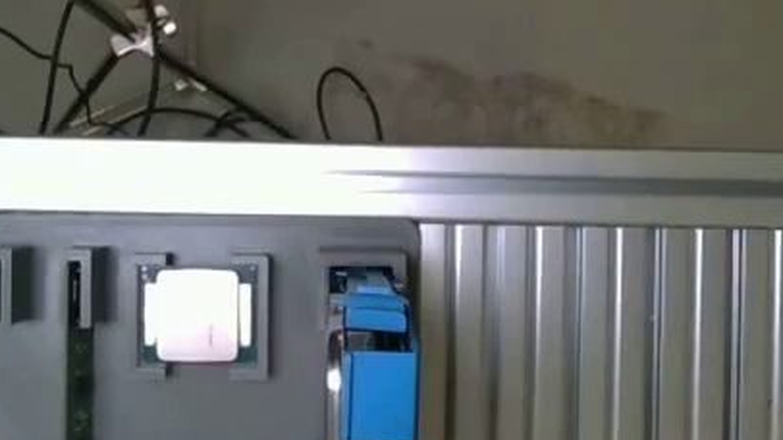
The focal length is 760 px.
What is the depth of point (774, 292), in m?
0.377
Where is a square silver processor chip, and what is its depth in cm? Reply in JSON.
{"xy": [193, 309], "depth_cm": 34.8}
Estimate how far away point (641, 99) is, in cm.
123.6
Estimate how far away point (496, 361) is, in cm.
37.3
